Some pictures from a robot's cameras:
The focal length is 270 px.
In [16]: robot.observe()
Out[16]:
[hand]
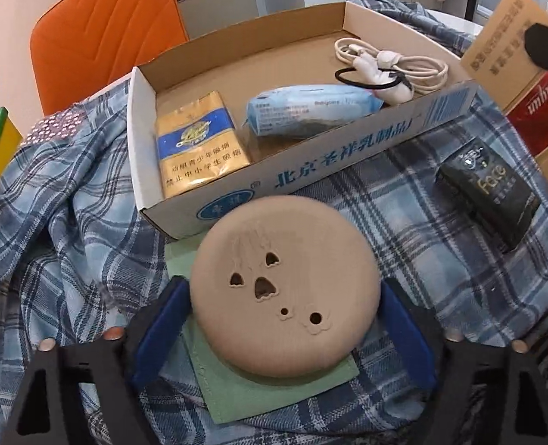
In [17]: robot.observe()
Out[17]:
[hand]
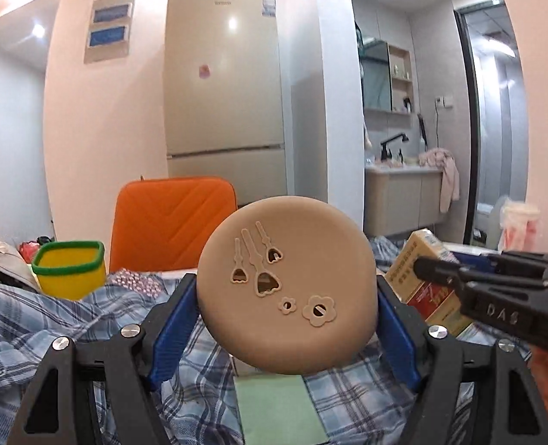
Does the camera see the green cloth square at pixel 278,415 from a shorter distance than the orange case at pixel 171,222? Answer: yes
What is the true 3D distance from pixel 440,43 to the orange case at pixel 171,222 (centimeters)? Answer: 235.0 cm
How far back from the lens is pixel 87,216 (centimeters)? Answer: 138.4 cm
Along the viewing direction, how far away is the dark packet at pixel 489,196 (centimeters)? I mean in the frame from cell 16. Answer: 10.6 cm
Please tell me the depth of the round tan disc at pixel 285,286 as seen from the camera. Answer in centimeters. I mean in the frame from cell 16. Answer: 10.2 cm
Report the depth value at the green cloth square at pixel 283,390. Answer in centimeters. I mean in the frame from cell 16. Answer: 9.7 cm
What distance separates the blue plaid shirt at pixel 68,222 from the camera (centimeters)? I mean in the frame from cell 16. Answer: 15.1 cm
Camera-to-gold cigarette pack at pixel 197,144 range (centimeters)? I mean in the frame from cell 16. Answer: 15.3 cm
